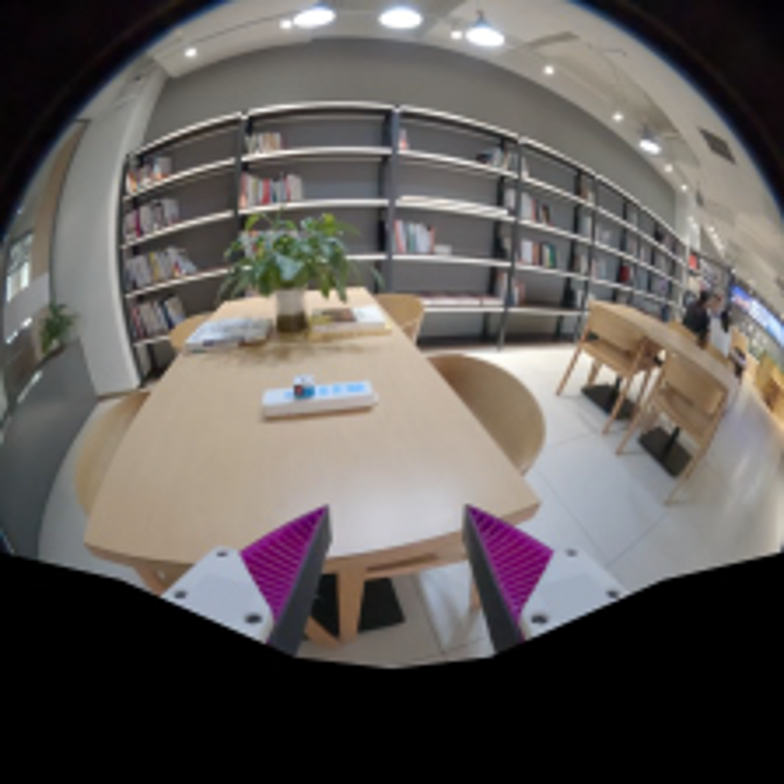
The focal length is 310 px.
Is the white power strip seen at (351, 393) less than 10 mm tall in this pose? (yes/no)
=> no
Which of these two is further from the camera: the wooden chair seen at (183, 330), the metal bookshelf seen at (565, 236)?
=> the metal bookshelf
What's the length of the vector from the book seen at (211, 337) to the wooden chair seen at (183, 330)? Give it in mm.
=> 414 mm
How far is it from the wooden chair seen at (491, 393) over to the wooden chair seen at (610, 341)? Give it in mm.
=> 1454 mm
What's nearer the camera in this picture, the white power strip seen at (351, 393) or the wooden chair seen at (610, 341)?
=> the white power strip
